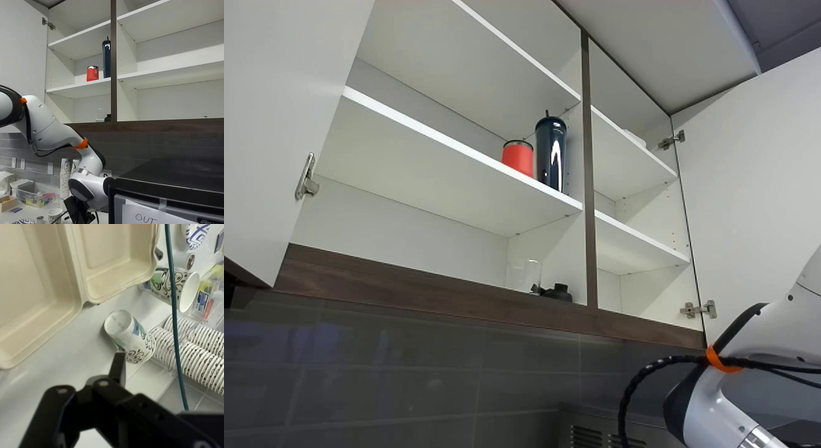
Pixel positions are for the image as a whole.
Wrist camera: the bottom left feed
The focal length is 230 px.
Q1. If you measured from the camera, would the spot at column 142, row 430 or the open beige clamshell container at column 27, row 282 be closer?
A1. The spot at column 142, row 430

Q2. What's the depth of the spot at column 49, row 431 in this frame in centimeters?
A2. 9 cm

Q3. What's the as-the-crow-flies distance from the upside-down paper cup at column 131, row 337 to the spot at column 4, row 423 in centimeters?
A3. 26 cm

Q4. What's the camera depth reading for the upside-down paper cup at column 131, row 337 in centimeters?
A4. 46 cm

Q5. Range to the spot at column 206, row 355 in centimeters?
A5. 58 cm

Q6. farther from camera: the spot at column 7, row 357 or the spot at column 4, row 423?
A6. The spot at column 4, row 423

